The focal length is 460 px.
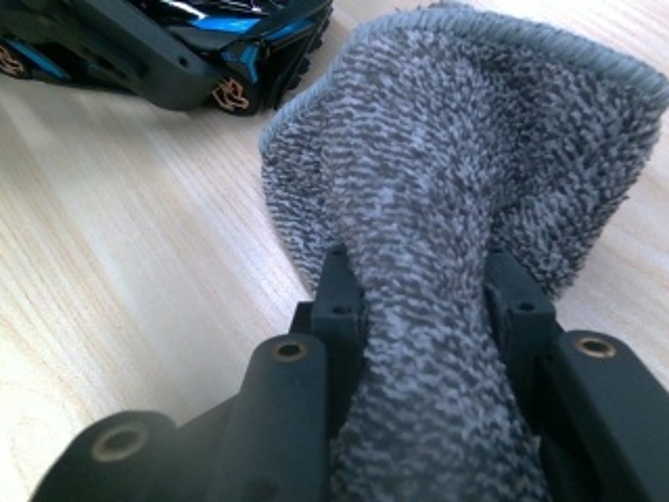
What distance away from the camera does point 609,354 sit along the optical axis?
0.209ft

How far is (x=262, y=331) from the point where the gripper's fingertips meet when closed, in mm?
43

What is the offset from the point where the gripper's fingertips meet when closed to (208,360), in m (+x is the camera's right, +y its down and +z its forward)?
(-0.052, 0.023, 0.012)

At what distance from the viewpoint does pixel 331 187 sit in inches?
3.50

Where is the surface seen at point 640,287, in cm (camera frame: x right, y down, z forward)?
(8.3, 1.0, 11.6)

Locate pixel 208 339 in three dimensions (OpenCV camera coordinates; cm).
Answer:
(-3.4, 2.4, 12.6)

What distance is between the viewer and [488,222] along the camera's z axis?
3.38 inches

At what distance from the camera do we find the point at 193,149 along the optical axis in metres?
0.16

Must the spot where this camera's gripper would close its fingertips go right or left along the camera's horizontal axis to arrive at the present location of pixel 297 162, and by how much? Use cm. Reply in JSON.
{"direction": "left", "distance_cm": 2.7}

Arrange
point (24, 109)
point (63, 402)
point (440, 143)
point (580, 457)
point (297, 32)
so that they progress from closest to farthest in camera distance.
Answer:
point (580, 457), point (440, 143), point (63, 402), point (297, 32), point (24, 109)

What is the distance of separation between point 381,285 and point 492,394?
0.079 ft

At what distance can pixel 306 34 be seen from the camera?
0.486 ft

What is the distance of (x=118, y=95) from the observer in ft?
0.57

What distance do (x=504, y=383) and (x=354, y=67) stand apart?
6.4 centimetres

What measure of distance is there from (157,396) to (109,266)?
0.142 feet

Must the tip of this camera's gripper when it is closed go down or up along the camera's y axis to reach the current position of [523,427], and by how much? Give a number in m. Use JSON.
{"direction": "down", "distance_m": 0.021}

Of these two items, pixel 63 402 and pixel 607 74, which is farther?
pixel 63 402

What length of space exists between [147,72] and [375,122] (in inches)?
3.34

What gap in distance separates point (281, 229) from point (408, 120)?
55 millimetres

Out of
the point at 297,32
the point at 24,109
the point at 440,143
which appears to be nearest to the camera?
the point at 440,143

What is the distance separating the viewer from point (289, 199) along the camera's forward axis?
116 mm

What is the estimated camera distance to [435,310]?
0.236ft

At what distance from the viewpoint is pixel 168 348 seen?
0.414 feet

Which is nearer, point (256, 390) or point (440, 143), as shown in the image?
point (256, 390)

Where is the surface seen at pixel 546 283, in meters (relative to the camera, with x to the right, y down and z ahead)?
(0.046, 0.007, 0.095)

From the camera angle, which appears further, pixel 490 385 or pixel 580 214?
pixel 580 214

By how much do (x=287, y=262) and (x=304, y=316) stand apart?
0.151 ft
